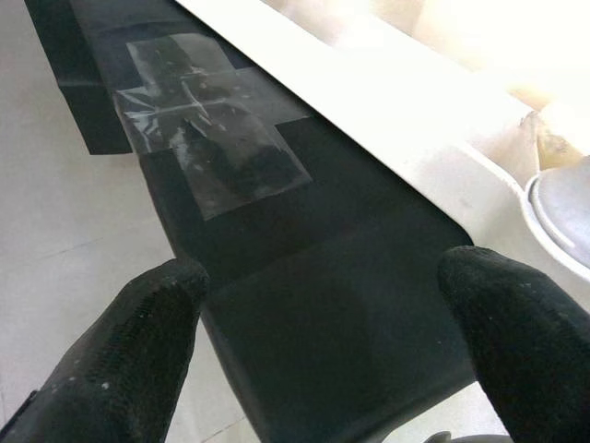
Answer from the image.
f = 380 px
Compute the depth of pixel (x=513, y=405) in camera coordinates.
approx. 7.1 cm
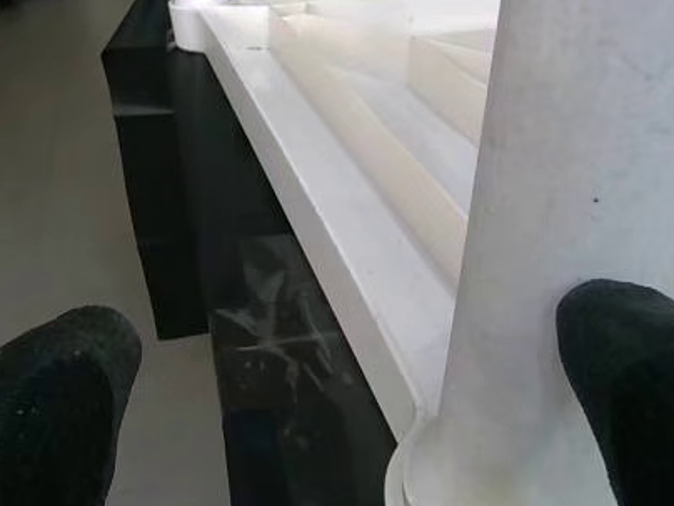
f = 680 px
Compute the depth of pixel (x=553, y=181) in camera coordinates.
approx. 10.0 cm
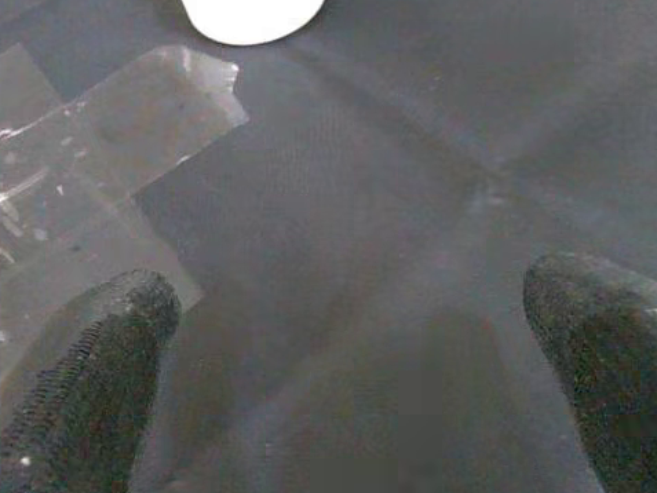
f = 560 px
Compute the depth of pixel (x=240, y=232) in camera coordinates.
approx. 15.9 cm
